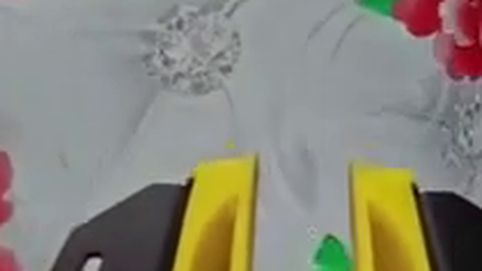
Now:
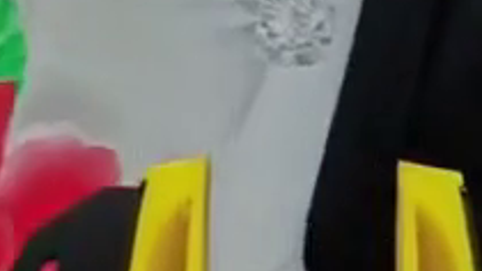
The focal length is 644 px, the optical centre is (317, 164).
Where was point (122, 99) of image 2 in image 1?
[19, 111]
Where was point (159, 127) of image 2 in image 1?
[48, 138]
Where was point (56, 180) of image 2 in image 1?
out of view
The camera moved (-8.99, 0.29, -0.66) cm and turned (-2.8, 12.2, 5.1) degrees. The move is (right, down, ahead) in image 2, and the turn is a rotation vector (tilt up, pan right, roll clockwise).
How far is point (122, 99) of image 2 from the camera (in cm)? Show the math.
Same point in image 1: (19, 111)
Lens distortion: too large to triangulate
Estimated depth ≈ 19.3 cm
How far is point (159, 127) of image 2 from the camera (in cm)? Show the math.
Same point in image 1: (48, 138)
Lens distortion: too large to triangulate
Estimated depth ≈ 19.7 cm
